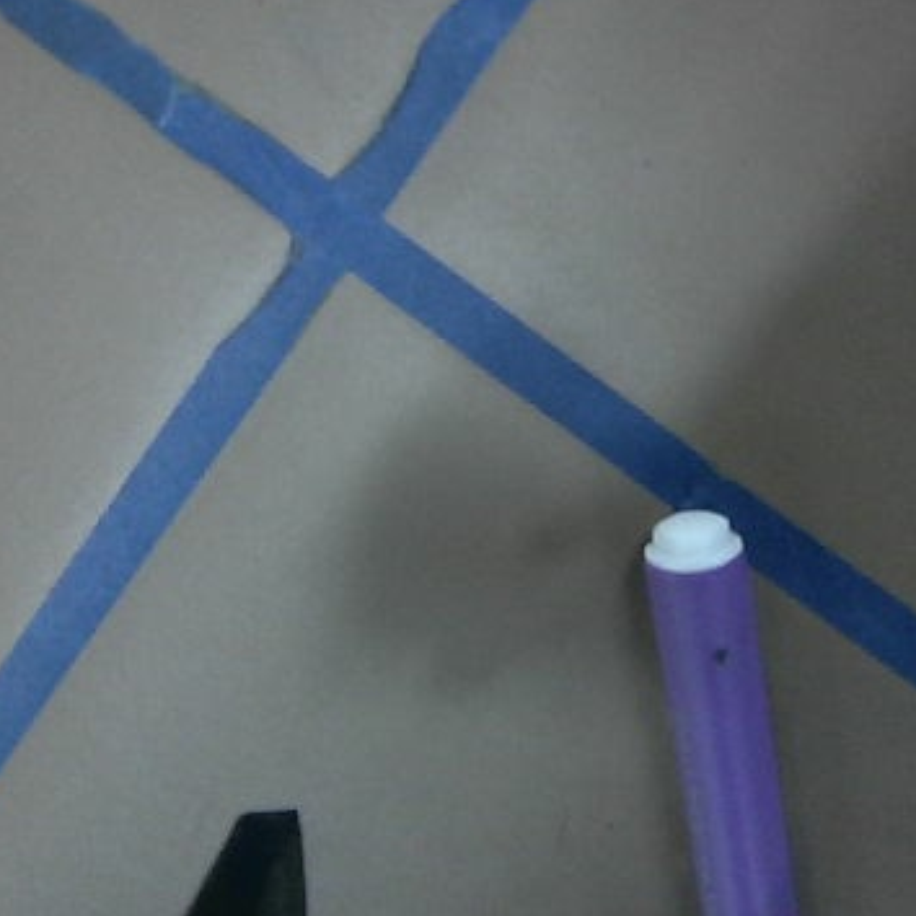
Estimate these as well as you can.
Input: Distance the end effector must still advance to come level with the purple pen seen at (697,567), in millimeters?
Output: 25 mm
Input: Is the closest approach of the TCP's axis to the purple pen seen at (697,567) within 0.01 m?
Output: no
